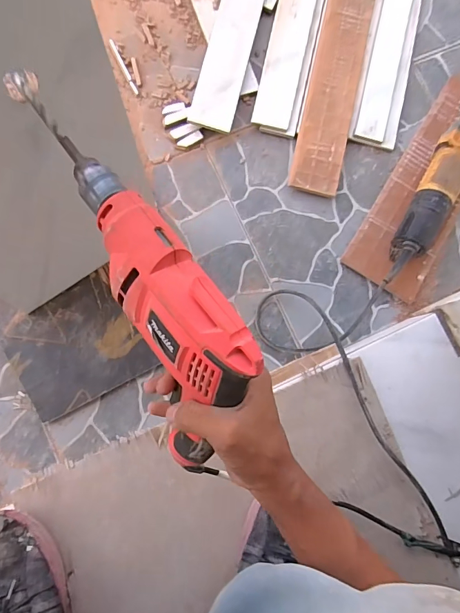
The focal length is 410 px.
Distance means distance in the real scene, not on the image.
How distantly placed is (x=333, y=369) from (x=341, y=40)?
1.867ft

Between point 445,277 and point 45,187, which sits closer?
point 45,187

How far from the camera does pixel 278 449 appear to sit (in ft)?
0.987

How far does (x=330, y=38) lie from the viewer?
73.9cm

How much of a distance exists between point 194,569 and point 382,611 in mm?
403

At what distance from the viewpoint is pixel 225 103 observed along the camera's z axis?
0.686m

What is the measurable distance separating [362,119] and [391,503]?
597 mm

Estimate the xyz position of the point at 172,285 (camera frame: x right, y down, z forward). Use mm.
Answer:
(-40, -13, 283)

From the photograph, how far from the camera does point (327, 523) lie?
299 millimetres

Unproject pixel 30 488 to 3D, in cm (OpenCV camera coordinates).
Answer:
(-25.5, 23.3, 49.2)

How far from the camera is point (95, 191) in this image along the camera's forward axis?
1.034 ft

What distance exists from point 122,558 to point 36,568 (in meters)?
0.099

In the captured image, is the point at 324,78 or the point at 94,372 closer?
the point at 94,372

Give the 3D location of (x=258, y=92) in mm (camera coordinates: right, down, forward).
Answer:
(47, -348, 706)

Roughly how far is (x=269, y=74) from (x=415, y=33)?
282mm

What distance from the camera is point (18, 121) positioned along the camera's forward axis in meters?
0.370

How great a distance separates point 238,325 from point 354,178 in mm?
528

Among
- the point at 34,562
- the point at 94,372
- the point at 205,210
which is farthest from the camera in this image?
the point at 205,210

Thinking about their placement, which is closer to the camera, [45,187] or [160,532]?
[45,187]

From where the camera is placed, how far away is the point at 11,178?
0.406 metres

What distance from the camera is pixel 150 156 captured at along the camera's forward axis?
0.683 meters

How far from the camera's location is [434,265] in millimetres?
682

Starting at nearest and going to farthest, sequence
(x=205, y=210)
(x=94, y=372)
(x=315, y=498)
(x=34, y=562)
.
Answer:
1. (x=315, y=498)
2. (x=34, y=562)
3. (x=94, y=372)
4. (x=205, y=210)
